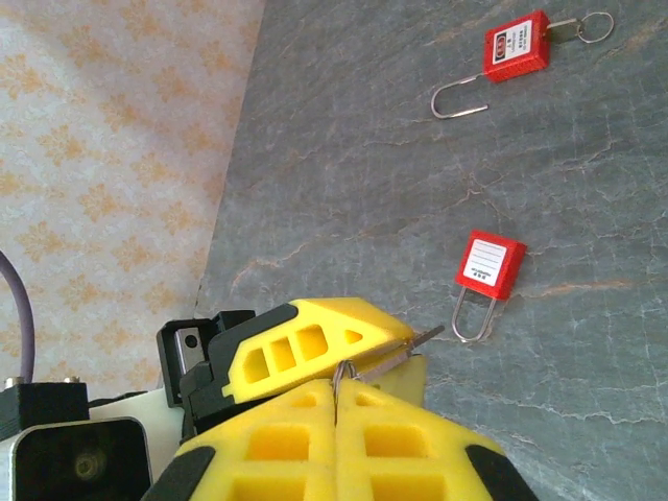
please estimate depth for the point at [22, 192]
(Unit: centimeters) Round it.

Roughly 56 cm.

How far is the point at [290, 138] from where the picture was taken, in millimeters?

It's roughly 552 mm from the lens.

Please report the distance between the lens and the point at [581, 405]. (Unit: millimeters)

Around 267 mm.

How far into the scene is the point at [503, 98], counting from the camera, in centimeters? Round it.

Estimated at 34 cm.

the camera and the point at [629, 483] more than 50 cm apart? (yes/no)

no

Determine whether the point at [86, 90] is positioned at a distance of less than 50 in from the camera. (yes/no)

yes

